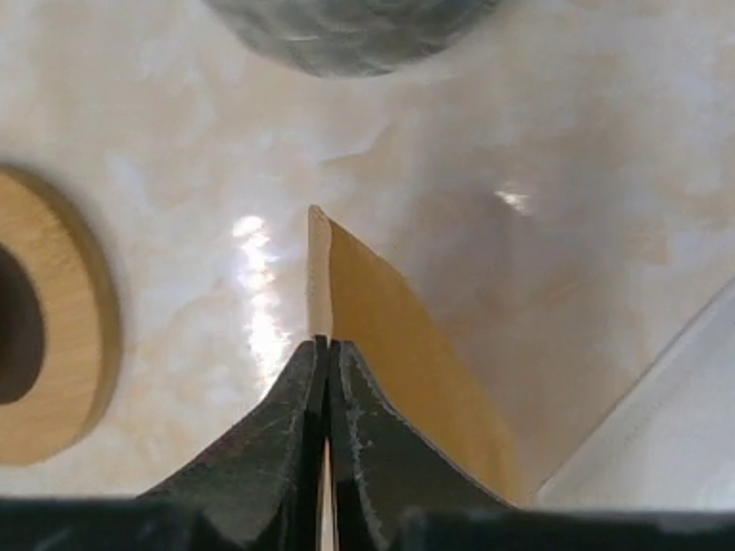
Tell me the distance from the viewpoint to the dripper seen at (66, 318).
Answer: 27.2 centimetres
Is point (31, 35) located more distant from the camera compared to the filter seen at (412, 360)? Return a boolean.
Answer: True
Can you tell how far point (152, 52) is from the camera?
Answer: 25.2 centimetres
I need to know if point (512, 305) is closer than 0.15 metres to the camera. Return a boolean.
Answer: False
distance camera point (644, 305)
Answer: 20.3 centimetres
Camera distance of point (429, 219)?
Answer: 22.3 centimetres
